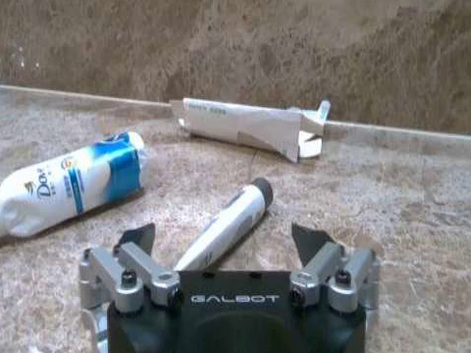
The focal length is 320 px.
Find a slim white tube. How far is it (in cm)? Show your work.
Location: (230, 226)
Edge pixels: (214, 218), (239, 242)
Size in pixels = √((239 - 214)² + (242 - 218)²) = 35 px
True size ≈ 2.4 cm
Distance from the camera = focal length × true size / size in pixels = 320 × 2.4 / 35 = 21.9 cm
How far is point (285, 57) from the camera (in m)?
0.398
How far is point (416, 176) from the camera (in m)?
0.304
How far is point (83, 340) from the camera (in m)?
0.180
